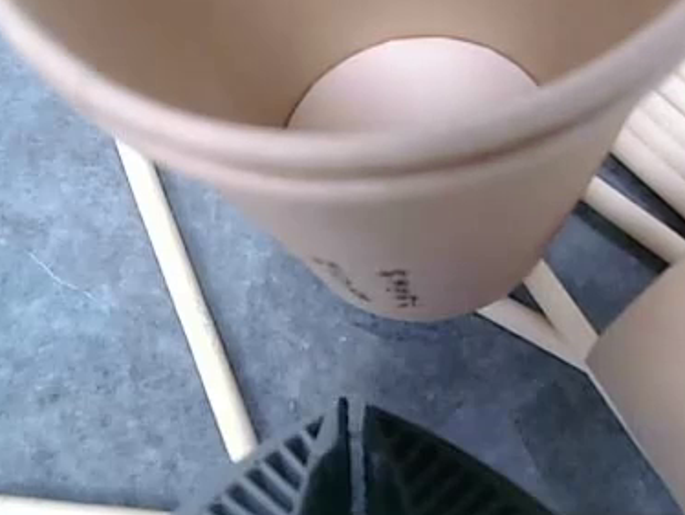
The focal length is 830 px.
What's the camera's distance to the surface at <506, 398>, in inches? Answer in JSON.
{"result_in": 6.4}
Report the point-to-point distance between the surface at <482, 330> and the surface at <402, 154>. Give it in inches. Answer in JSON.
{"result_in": 4.0}
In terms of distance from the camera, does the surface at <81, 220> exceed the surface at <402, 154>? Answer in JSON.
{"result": true}
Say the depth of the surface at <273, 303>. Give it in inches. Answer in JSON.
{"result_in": 6.7}
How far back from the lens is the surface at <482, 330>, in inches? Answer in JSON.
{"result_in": 6.4}
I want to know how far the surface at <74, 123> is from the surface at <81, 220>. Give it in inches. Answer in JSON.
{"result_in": 0.9}
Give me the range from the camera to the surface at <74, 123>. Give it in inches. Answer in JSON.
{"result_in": 7.4}
